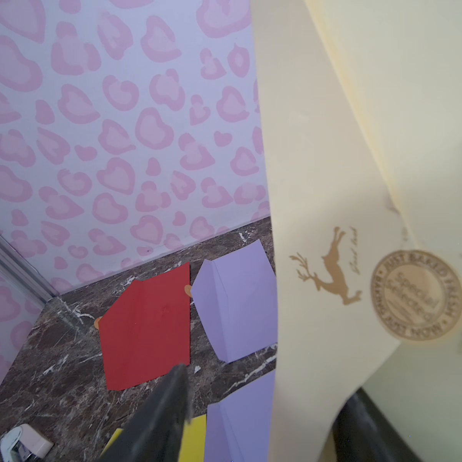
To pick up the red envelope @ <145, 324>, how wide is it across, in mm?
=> 160 mm.
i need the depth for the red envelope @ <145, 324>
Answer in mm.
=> 462 mm.
